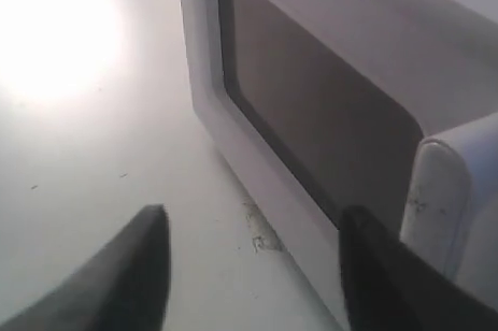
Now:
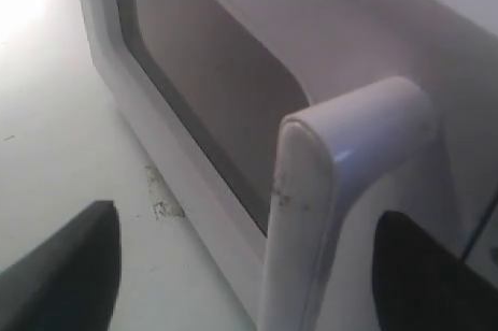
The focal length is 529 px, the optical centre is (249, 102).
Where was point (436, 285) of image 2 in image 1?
on the gripper
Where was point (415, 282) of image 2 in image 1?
on the gripper
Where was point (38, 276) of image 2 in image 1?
on the gripper
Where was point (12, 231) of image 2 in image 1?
hidden
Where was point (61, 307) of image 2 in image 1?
on the gripper
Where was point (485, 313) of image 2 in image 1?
on the gripper
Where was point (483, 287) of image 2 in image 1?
on the gripper
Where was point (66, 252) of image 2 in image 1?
on the gripper
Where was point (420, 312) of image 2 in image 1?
on the gripper
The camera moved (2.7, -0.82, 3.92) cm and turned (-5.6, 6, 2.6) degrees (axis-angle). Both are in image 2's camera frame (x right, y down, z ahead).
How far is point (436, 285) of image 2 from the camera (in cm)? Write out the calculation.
In image 1: it moves with the camera, so can't triangulate
Depth ≈ 8.6 cm
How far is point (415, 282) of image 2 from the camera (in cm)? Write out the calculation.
In image 1: it moves with the camera, so can't triangulate
Depth ≈ 9.3 cm
